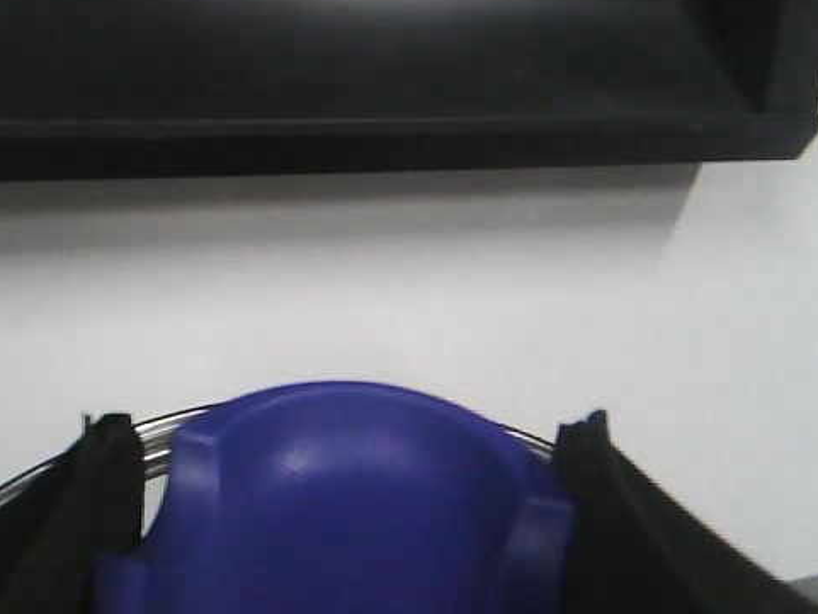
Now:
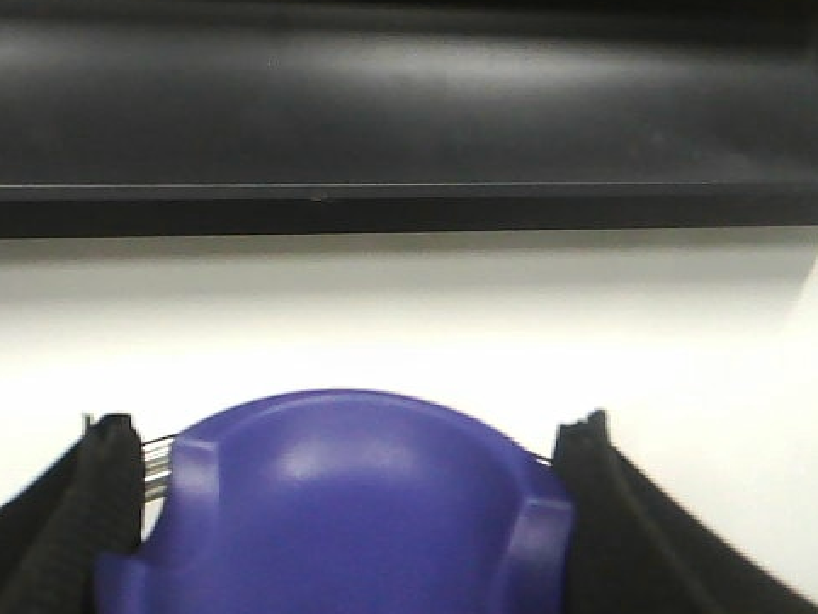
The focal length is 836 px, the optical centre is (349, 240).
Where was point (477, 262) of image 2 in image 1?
[341, 211]
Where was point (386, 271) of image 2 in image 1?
[244, 222]
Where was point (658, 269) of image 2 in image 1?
[529, 213]
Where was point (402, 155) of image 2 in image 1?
[247, 92]
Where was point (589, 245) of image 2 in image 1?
[458, 190]
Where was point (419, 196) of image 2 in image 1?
[264, 135]
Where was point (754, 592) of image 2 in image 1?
on the gripper
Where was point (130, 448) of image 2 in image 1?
on the gripper
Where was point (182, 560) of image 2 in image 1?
on the gripper
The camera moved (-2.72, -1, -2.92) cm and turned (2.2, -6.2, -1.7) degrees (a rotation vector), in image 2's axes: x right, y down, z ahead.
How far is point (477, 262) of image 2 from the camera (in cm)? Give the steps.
In image 1: (341, 211)
Lens distortion: small
Without the rotation = (341, 211) rotated by (-2.2, 6.2, 1.7) degrees = (432, 244)
Parallax in x = 432 - 477 = -45 px
Pixels from centre = 432 - 349 = 83 px
Depth = (focal length * move right - pixels from centre * move ahead) / parallax = (836 * (-2.72) - 83 * (-2.92)) / (-45) = (-2273.92 - (-242.36)) / (-45) = -2031.56 / (-45) = 45.1 cm
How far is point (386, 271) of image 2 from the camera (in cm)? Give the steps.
In image 1: (244, 222)
Lens distortion: small
Without the rotation = (244, 222) rotated by (-2.2, 6.2, 1.7) degrees = (335, 252)
Parallax in x = 335 - 386 = -51 px
Pixels from centre = 335 - 349 = -14 px
Depth = (focal length * move right - pixels from centre * move ahead) / parallax = (836 * (-2.72) - (-14) * (-2.92)) / (-51) = (-2273.92 - 40.88) / (-51) = -2314.8 / (-51) = 45.4 cm
